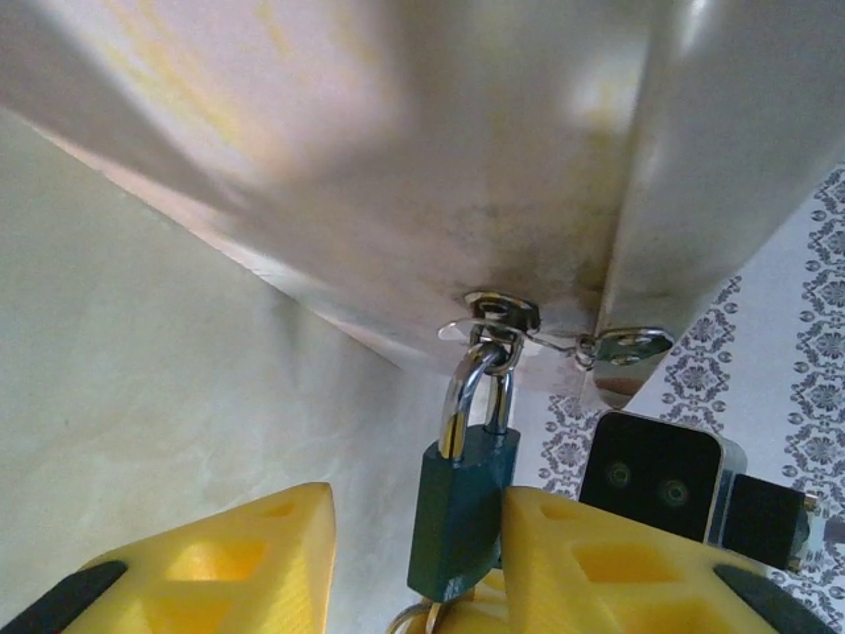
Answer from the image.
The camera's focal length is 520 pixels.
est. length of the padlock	4.6 centimeters
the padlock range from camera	8.9 centimeters
